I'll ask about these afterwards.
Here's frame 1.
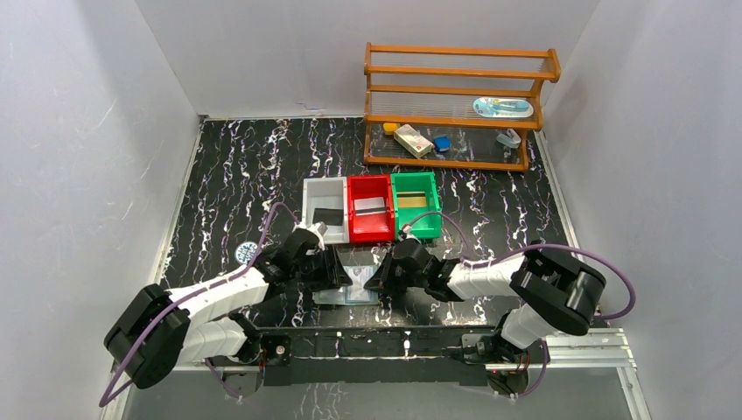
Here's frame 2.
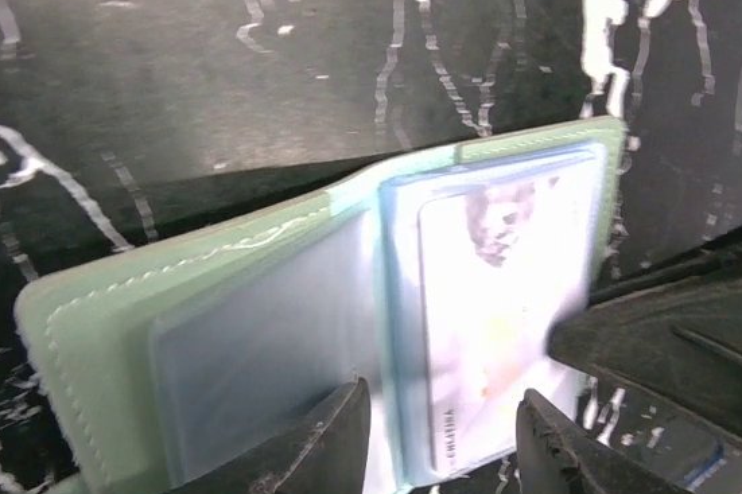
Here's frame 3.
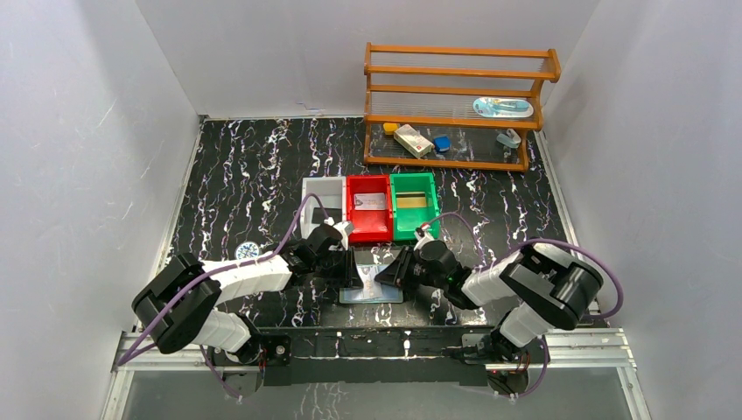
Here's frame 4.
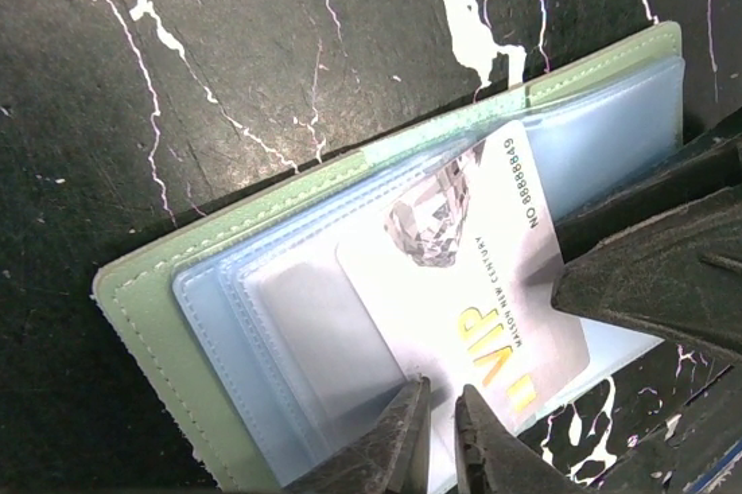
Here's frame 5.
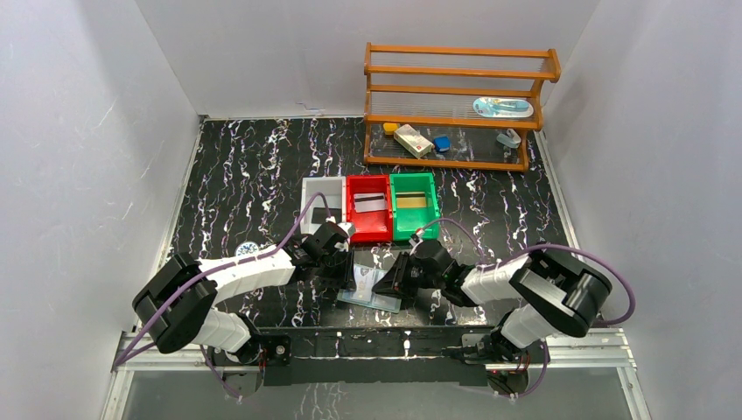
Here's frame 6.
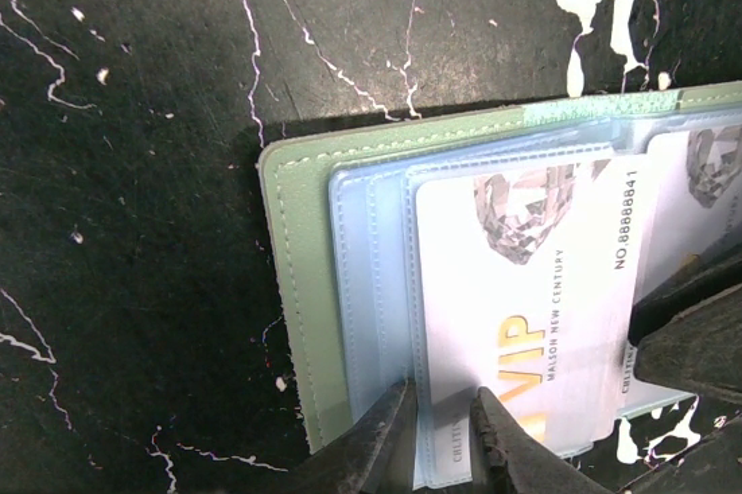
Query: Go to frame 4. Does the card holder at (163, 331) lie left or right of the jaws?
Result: Relative to my fingers, the card holder at (163, 331) is on my left.
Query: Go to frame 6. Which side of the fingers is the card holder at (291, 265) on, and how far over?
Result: The left/right gap between the gripper fingers and the card holder at (291, 265) measures 1.2 inches to the left.
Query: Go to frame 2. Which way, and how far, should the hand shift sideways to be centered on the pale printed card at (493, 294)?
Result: Measured sideways from the fingers, the position of the pale printed card at (493, 294) is 0.6 inches to the right.
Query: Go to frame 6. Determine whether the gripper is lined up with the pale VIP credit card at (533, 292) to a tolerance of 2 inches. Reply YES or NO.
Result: YES
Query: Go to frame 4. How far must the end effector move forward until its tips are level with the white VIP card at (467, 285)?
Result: Along where the gripper points, the separation between its tips and the white VIP card at (467, 285) is 0.7 inches.
